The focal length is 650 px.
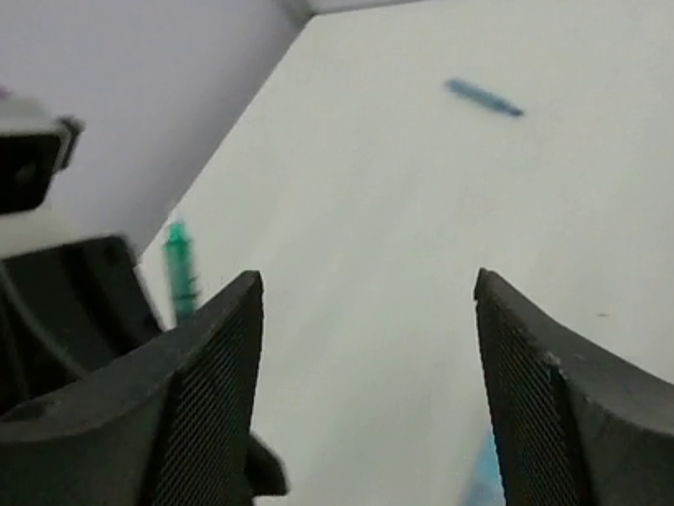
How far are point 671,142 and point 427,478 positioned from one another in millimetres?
290

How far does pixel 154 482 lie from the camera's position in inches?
3.17

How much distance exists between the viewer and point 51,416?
7.6 centimetres

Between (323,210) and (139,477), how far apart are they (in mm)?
554

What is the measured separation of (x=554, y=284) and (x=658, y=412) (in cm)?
38.4

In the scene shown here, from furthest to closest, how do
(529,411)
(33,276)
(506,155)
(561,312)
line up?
(506,155) → (561,312) → (33,276) → (529,411)

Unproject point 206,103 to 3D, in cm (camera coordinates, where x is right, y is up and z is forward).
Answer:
(-17.8, 20.6, 87.8)

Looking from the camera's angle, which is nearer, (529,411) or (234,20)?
(529,411)

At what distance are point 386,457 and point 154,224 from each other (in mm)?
518

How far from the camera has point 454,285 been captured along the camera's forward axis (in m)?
0.487

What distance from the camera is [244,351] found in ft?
0.430

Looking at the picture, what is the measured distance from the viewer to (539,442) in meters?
0.095

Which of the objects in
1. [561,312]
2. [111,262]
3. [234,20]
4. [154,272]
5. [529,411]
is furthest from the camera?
[234,20]

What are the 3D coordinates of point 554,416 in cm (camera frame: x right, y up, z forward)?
(3.0, -2.2, 8.8)

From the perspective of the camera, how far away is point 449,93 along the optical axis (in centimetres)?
61.9

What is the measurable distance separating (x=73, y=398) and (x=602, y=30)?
58.0 centimetres

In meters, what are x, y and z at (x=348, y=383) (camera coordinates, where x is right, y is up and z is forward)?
(0.009, -0.097, 0.493)

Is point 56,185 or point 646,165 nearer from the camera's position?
point 646,165

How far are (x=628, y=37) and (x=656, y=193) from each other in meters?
0.177

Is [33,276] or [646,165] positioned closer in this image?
[33,276]

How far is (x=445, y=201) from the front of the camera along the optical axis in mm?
540

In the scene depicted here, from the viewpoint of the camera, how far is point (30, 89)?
71.7 centimetres

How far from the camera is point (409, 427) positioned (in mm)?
443
